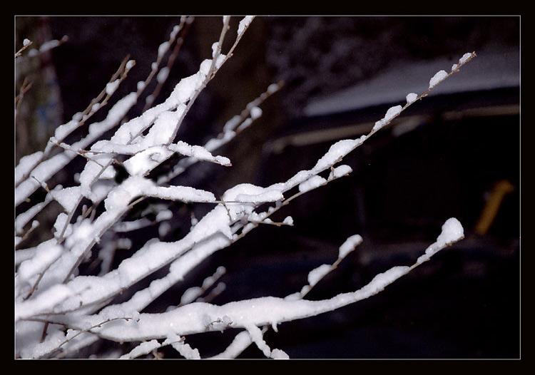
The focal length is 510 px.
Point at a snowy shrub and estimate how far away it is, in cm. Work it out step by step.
Position in the image: (103, 227)
Edges: (18, 270), (471, 56)
Apparent size = sqrt((471 - 18)**2 + (270 - 56)**2) = 501 px
Actual size ~ 75.0 cm
Depth = focal length * actual size / apparent size = 510 * 75.0 / 501 = 76.3 cm
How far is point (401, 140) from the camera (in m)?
0.94
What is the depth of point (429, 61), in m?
0.90
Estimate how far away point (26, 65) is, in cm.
87.0
